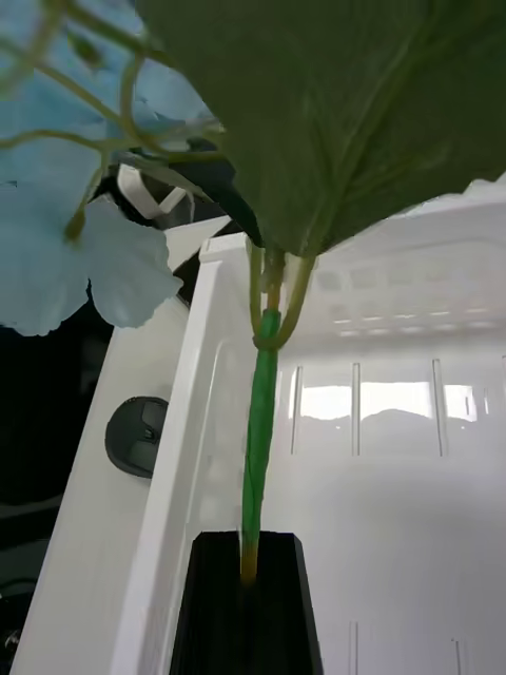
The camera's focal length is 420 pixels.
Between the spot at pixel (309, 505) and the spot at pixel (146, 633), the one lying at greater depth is the spot at pixel (309, 505).
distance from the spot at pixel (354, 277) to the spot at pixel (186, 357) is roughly 0.134 m
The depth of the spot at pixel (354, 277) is 0.302 m.
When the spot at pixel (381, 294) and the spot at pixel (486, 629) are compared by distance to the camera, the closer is the spot at pixel (486, 629).
